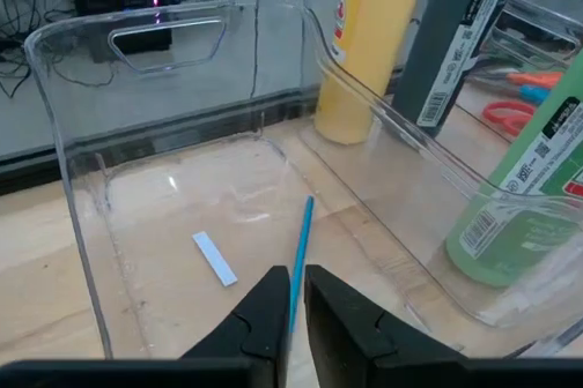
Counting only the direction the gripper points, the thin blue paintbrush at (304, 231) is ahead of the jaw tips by 14.3 cm.
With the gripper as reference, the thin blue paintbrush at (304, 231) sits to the right.
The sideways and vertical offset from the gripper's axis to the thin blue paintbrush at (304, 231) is 2.1 cm right and 4.6 cm down.
